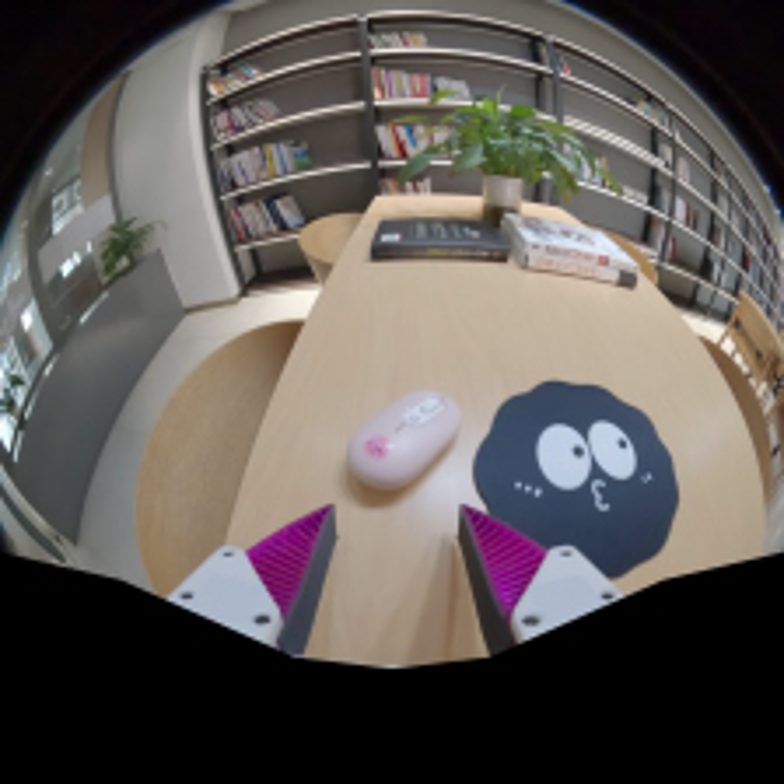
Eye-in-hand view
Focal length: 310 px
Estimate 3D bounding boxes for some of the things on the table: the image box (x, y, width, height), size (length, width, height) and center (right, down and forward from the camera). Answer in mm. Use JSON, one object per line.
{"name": "pink computer mouse", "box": [350, 392, 112, 98], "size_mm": [98, 53, 36], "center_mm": [13, 39, 238]}

